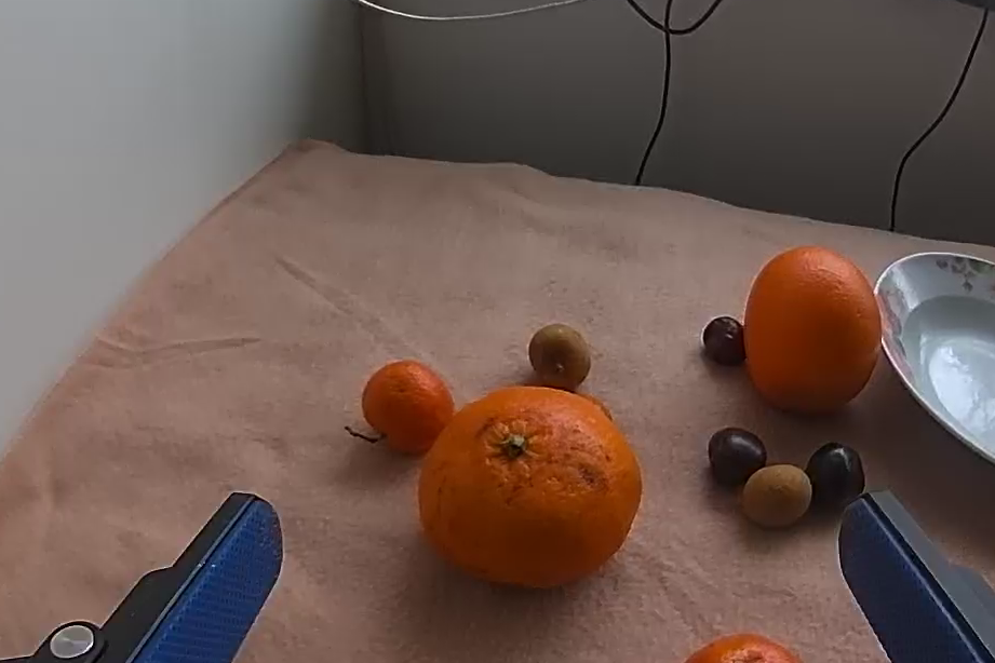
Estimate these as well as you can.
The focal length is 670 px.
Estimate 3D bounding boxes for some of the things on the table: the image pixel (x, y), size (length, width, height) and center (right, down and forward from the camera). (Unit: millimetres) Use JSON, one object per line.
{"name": "large orange mandarin", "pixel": [527, 486], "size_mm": [70, 54, 51], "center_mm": [10, 59, 216]}

